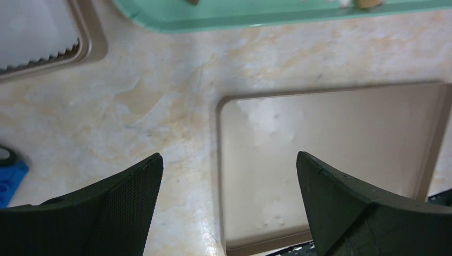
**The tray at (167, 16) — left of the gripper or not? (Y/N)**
Y

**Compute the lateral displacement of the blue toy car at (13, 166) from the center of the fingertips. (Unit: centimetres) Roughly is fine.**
left by 17 centimetres

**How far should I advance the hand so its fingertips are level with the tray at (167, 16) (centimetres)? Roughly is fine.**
12 centimetres

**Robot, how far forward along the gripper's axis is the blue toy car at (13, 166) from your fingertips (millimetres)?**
13 millimetres

